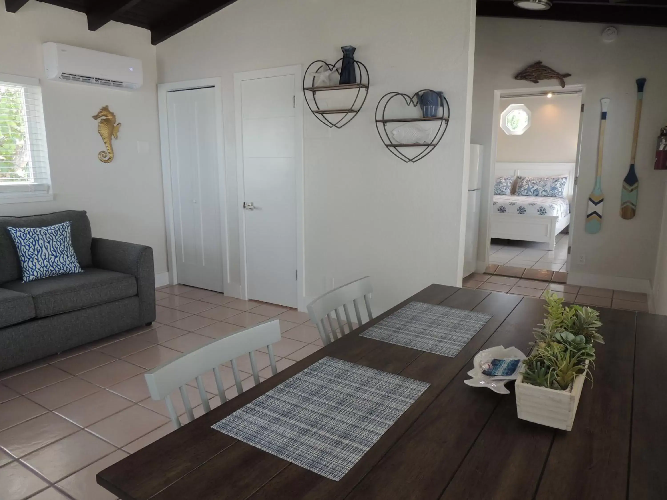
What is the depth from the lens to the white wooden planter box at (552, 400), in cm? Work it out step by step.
Opposite edges: (514, 385), (578, 401)
True size parallel to the image plane ≈ 15.6 cm
Size in pixels = √((578 − 514)² + (401 − 385)²) = 66 px
Focal length ≈ 490 px
Distance from the camera = focal length × true size / size in pixels = 490 × 15.6 / 66 = 115.8 cm
